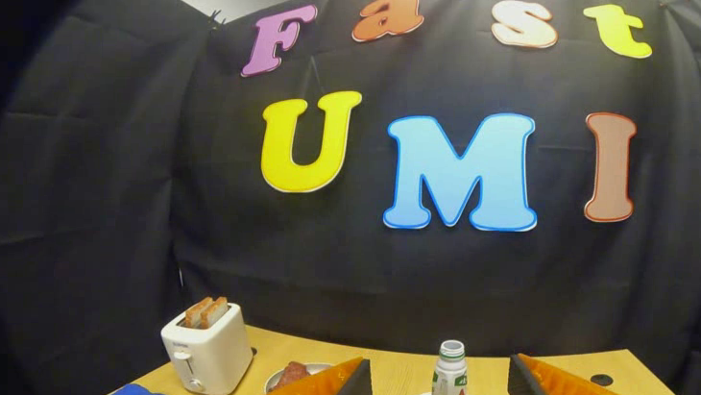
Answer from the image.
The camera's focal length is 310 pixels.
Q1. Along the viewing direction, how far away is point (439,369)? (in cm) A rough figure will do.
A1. 40 centimetres

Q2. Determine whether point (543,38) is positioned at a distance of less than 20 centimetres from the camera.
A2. no

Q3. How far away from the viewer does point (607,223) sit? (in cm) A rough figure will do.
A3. 53 centimetres

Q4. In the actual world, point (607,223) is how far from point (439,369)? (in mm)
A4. 528 millimetres

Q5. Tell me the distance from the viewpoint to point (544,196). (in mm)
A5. 595 millimetres

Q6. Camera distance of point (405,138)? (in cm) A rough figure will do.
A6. 72 centimetres

